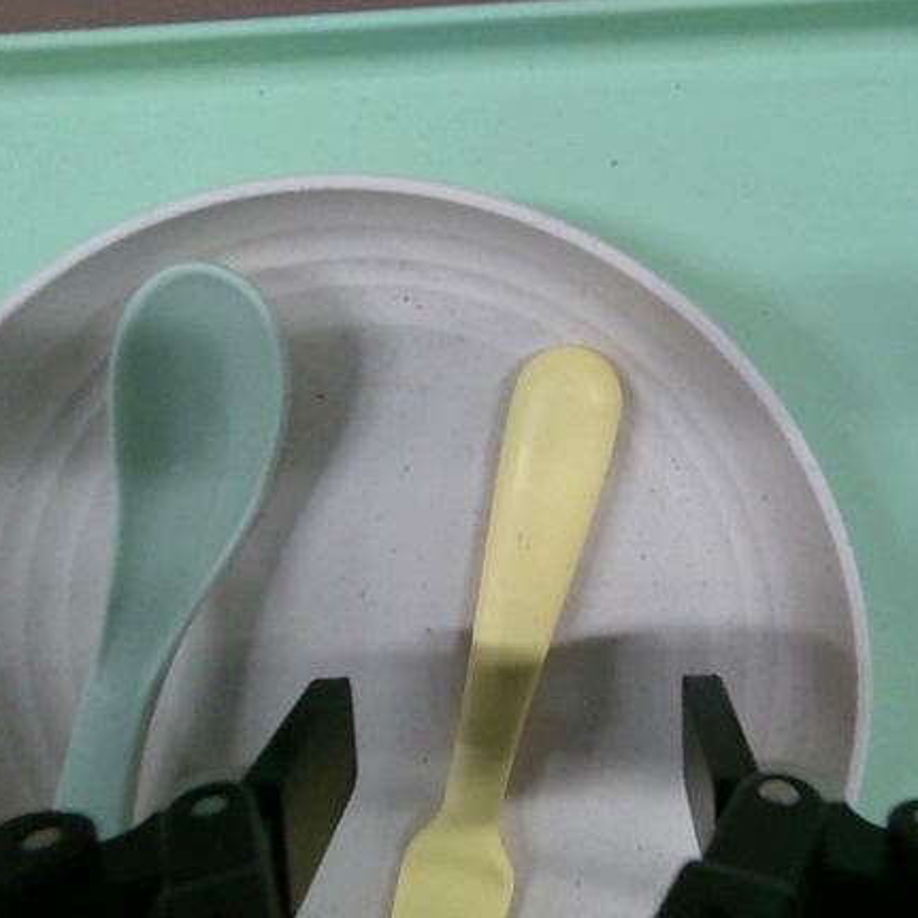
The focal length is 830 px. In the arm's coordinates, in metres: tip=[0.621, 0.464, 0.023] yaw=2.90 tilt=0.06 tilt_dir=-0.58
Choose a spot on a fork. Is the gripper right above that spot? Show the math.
Fork: at (522, 599)
Going straight down, the gripper lands at: (522, 691)
Error right in the picture ≈ 0.001 m
Error up in the picture ≈ 0.020 m
Picture right, in the arm's axes = (cos(yaw), sin(yaw)) = (cos(2.90), sin(2.90)) = (-0.971, 0.239)
Picture up, in the arm's axes = (-sin(yaw), cos(yaw)) = (-0.239, -0.971)
Move = error right × picture right + error up × picture up = 0.001 × (-0.971, 0.239) + 0.020 × (-0.239, -0.971) = (-0.006, -0.019) m
New position = tip + move = (0.621, 0.464) + (-0.006, -0.019) = (0.615, 0.445) m
Length of the move = √((-0.006)² + (-0.019)²) = 0.01992 m
Lined up (within 0.02 m)? 0.01992 < 0.02, so yes
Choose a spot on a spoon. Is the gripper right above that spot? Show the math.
Spoon: at (173, 493)
Going straight down, the gripper lands at: (522, 691)
Error right in the picture ≈ -0.069 m
Error up in the picture ≈ 0.044 m
Picture right, in the arm's axes = (cos(yaw), sin(yaw)) = (cos(2.90), sin(2.90)) = (-0.971, 0.239)
Picture up, in the arm's axes = (-sin(yaw), cos(yaw)) = (-0.239, -0.971)
Move = error right × picture right + error up × picture up = -0.069 × (-0.971, 0.239) + 0.044 × (-0.239, -0.971) = (0.056, -0.059) m
New position = tip + move = (0.621, 0.464) + (0.056, -0.059) = (0.677, 0.405) m
Length of the move = √(0.056² + (-0.059)²) = 0.081 m
Lined up (within 0.02 m)? 0.081 ≥ 0.02, so no
